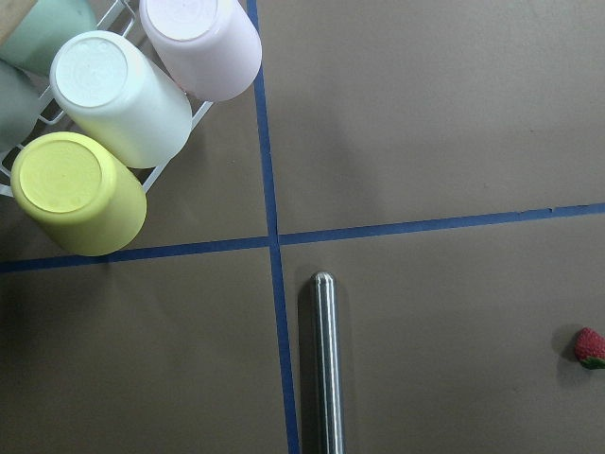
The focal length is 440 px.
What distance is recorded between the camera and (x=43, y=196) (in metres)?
0.248

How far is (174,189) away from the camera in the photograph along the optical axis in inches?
16.29

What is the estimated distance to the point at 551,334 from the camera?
16.05 inches

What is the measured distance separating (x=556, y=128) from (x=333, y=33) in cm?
23.6

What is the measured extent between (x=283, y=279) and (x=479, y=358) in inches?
7.68

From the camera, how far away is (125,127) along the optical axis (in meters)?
0.277

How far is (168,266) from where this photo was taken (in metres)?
0.407

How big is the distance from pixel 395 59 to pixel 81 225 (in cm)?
32.4

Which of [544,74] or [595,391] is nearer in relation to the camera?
[595,391]

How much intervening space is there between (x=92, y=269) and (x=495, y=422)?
0.395 m

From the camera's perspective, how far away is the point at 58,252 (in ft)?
1.331

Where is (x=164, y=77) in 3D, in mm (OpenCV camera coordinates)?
(-94, -104, 301)

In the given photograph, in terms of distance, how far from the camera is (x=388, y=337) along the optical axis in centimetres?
40.5

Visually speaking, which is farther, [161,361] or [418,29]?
[418,29]

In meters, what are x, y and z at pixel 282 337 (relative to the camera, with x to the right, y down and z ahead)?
(-0.019, 0.099, 0.402)

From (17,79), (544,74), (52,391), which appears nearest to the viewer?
(17,79)

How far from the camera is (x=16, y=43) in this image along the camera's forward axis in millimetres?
304

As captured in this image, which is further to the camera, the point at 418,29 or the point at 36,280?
the point at 418,29

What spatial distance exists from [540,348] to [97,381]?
15.95 inches

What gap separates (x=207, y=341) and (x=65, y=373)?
130 millimetres

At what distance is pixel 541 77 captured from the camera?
1.415 feet

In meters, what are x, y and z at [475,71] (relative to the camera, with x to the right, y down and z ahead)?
(0.169, -0.155, 0.431)

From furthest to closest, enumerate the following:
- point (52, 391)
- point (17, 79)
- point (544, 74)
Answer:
point (544, 74), point (52, 391), point (17, 79)
